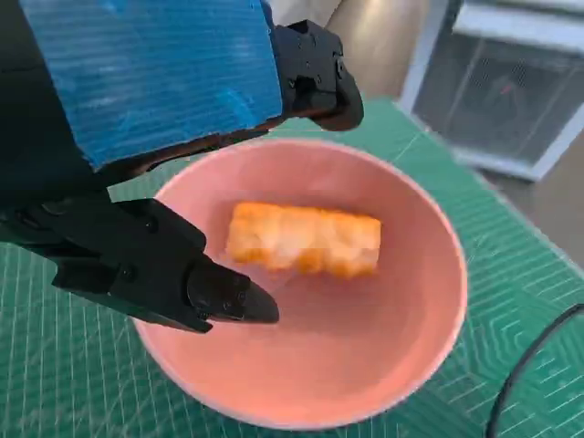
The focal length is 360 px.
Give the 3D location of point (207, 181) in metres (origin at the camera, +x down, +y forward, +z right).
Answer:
(-0.029, 0.257, -0.060)

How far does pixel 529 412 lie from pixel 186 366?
0.767 ft

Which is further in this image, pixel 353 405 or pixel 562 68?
pixel 562 68

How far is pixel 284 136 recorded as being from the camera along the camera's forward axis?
0.407 metres

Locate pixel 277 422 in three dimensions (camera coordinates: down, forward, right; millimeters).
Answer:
(85, 149, -5)

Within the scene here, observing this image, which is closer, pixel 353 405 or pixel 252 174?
pixel 353 405

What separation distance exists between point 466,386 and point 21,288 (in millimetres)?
347

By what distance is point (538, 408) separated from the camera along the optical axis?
0.247 m

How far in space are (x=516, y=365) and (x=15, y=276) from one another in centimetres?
39.9

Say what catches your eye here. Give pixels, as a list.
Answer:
- pink bowl (365, 365)

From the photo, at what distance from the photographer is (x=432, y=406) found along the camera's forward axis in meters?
0.243

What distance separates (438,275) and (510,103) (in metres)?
1.027

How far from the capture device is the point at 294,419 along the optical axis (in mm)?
154

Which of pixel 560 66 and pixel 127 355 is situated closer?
pixel 127 355

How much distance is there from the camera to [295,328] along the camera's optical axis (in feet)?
0.860

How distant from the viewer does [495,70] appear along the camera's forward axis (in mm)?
944

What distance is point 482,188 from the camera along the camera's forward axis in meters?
0.397

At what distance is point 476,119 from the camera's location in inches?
42.50
